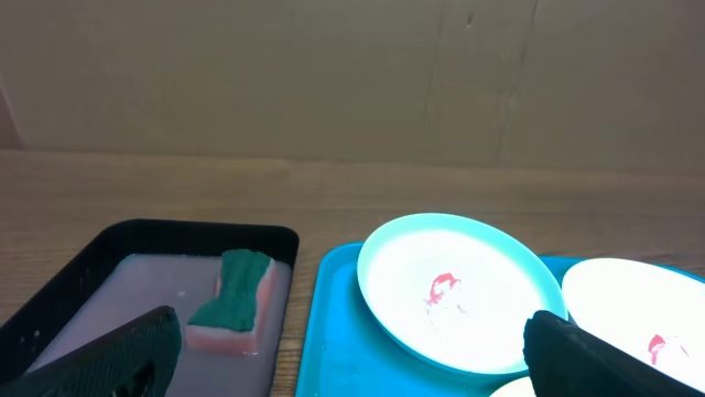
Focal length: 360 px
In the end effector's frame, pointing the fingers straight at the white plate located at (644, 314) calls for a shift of 274mm right and 171mm down.
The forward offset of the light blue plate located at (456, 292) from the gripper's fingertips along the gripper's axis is 196mm.
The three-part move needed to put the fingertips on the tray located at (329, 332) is 20mm left, 158mm down and 148mm forward.
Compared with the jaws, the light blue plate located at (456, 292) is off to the right.
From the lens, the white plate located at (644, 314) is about 333mm away.
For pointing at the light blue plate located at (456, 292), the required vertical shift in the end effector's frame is down.
